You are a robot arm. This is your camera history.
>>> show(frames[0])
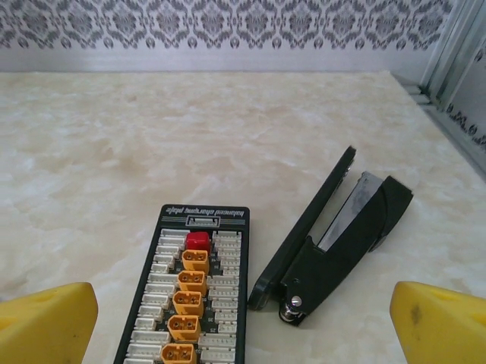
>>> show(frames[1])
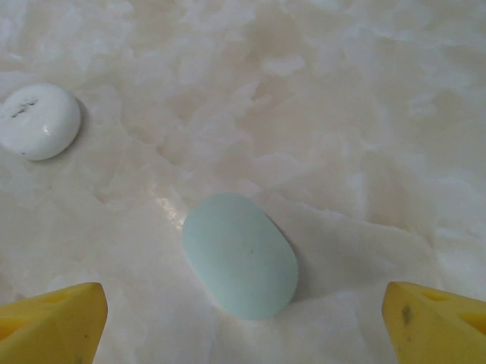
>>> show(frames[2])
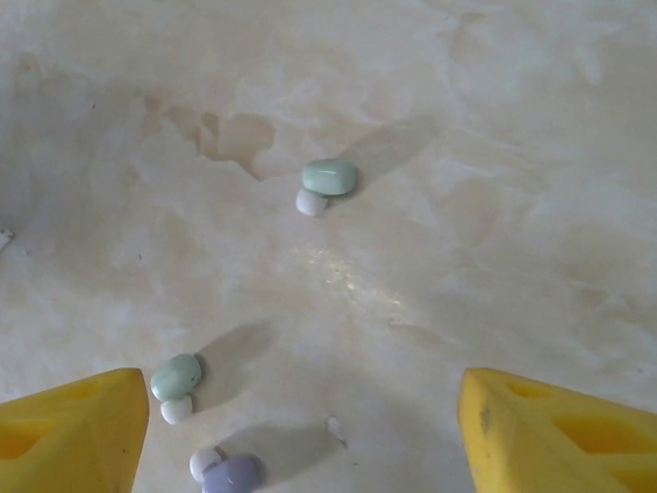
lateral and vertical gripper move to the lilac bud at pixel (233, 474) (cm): 2.6 left, then 8.9 down
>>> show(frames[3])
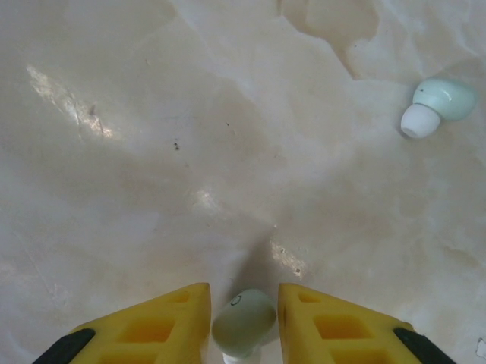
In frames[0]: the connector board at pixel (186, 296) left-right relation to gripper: left
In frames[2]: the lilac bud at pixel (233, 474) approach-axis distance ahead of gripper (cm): 4.4
